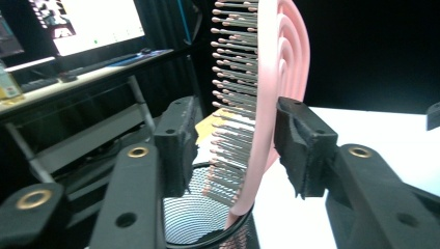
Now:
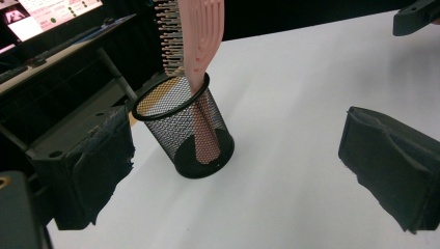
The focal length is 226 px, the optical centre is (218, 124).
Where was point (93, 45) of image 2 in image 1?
[125, 72]
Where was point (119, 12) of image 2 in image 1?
[158, 45]
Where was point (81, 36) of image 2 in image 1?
[116, 60]
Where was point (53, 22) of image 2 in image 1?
[95, 43]
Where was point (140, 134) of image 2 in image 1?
hidden
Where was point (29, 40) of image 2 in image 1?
[68, 56]
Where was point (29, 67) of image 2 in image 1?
[60, 81]
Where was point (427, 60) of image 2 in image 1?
out of view
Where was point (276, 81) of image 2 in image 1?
hidden
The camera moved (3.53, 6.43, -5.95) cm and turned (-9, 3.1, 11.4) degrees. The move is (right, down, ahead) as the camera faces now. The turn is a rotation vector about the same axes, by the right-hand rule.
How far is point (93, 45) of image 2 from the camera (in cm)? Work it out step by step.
Same point in image 1: (125, 72)
Lens distortion: small
With the camera's turn undone = (125, 72) rotated by (9, -3.1, -11.4) degrees = (93, 54)
Parallax in y = 54 - 45 = 9 px, too small to triangulate
Estimated depth: about 106.5 cm
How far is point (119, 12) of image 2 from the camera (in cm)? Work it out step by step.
Same point in image 1: (158, 45)
Lens distortion: small
With the camera's turn undone = (158, 45) rotated by (9, -3.1, -11.4) degrees = (121, 17)
Parallax in y = 17 - 12 = 5 px, too small to triangulate
Estimated depth: about 206.7 cm
